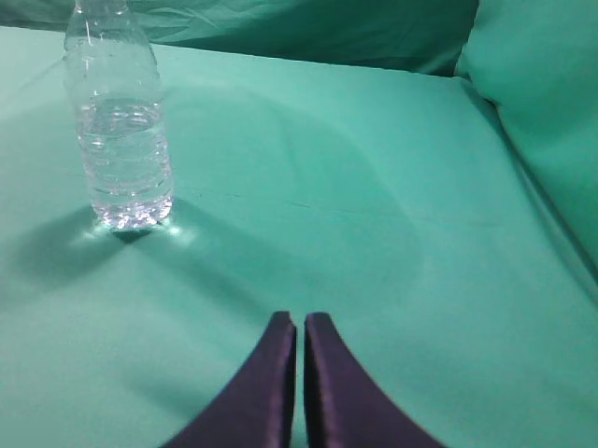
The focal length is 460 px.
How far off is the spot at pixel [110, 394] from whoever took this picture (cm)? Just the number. 24.0
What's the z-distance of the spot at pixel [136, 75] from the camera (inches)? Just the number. 11.2
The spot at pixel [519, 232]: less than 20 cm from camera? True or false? False.
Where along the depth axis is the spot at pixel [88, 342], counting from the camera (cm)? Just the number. 26.5
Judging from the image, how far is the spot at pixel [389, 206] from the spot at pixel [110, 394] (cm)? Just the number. 23.9
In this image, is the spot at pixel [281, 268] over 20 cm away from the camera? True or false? True.
